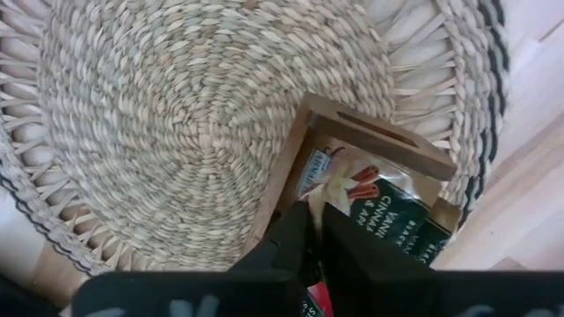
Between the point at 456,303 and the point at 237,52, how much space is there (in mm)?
172

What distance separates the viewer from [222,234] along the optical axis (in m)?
0.224

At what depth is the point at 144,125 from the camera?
20.0 cm

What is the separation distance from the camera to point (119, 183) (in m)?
0.220

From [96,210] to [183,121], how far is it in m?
0.114

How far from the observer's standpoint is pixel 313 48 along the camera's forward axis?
0.172 m

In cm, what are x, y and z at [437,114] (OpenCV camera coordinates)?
(9.6, -2.9, 17.5)

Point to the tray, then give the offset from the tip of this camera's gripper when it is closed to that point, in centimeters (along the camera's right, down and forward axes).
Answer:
(379, 136), offset (3.1, -2.9, 1.4)

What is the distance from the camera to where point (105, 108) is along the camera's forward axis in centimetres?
20.1

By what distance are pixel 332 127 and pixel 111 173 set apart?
0.597 ft

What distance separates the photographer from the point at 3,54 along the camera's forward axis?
19.7 centimetres

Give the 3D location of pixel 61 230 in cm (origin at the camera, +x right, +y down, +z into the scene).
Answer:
(-19.2, 6.0, 24.4)

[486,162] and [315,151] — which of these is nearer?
[315,151]

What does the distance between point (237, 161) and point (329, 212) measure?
0.120 meters

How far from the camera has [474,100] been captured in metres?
0.170

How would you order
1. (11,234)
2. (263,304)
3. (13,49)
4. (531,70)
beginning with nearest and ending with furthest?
(263,304) < (531,70) < (13,49) < (11,234)

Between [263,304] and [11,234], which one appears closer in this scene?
[263,304]

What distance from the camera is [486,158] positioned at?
18.0 centimetres

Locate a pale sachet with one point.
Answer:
(339, 180)
